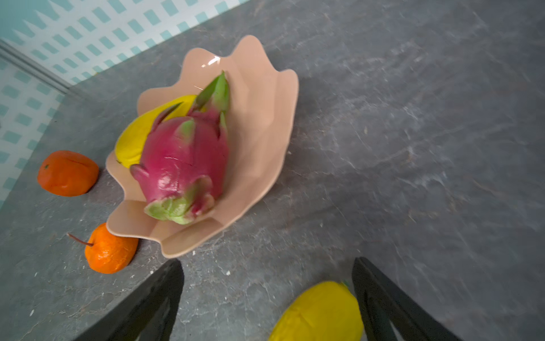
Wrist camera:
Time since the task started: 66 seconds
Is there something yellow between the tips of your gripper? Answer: Yes, there is.
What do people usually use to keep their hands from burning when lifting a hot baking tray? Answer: Oven mitts
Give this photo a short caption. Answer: Robot gripper above a table with fruit
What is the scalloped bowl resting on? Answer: A dark grey tabletop
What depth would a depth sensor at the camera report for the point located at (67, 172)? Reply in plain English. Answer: Measured from the camera, the point located at (67, 172) is 32.1 cm away.
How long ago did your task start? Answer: 66 seconds ago
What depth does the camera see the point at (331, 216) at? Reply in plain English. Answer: The range from the camera to the point at (331, 216) is 18.7 cm.
